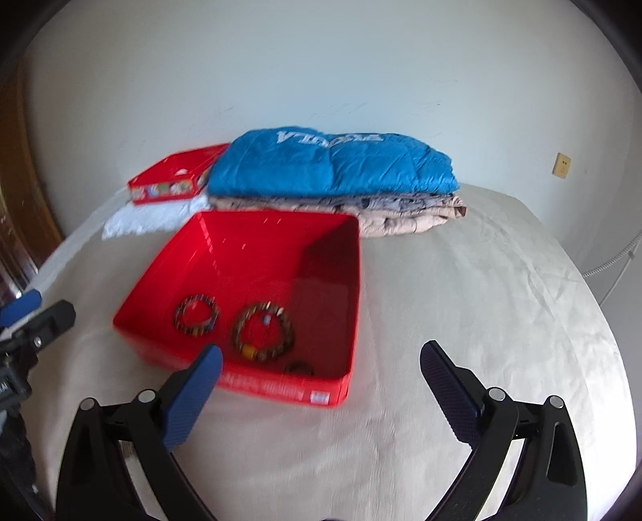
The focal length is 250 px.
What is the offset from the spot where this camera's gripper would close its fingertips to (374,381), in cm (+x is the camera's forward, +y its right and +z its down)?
(9.3, 5.2, 7.1)

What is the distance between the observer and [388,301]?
29.7 centimetres

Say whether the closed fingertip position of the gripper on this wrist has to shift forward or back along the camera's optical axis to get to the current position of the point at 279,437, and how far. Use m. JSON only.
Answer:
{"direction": "forward", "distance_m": 0.053}

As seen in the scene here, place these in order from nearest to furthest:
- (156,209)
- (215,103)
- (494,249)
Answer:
1. (494,249)
2. (156,209)
3. (215,103)

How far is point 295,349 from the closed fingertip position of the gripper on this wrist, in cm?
13.3

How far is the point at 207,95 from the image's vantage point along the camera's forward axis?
1.695ft

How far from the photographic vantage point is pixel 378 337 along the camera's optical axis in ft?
0.86

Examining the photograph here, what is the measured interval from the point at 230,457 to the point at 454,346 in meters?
0.26

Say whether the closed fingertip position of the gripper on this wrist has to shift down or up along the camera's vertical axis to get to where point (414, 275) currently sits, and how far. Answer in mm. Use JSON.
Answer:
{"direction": "up", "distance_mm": 34}

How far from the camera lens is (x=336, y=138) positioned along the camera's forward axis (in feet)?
1.57

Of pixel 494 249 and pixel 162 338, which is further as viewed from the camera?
pixel 494 249

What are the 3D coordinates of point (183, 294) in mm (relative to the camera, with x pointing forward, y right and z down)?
(306, -190, 30)

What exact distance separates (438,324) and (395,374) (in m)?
0.09

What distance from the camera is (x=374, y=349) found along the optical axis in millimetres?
250

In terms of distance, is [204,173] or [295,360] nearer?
[295,360]

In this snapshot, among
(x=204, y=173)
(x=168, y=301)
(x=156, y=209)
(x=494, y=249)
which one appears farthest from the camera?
(x=204, y=173)

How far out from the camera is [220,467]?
0.15m

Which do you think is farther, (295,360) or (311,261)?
(311,261)

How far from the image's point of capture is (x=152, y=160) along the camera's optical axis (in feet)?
2.13

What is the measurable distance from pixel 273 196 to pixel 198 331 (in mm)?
265

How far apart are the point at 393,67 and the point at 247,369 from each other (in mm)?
701

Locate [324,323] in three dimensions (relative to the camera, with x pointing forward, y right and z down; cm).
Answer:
(27.7, 0.4, 5.7)

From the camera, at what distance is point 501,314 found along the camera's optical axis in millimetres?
273

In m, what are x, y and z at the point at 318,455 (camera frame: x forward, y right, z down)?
(0.170, -0.001, 0.158)

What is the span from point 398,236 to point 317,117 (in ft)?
1.35

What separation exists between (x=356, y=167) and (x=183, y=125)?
1.936ft

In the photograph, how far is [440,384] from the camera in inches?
3.23
